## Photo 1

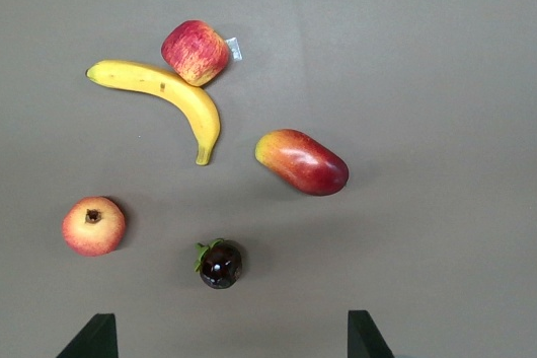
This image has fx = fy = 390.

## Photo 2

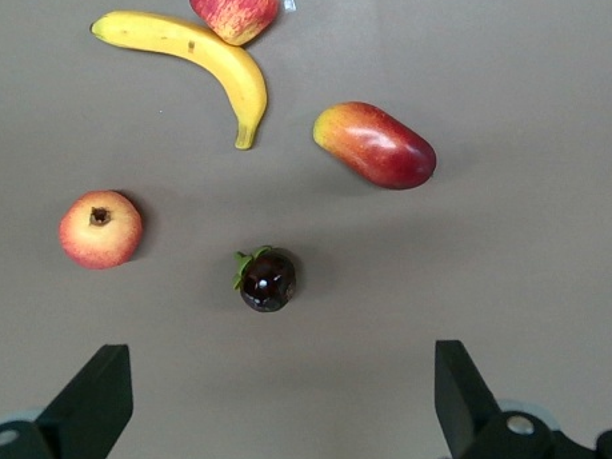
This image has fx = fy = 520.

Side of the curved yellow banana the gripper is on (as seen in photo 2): right
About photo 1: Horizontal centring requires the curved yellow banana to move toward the right.
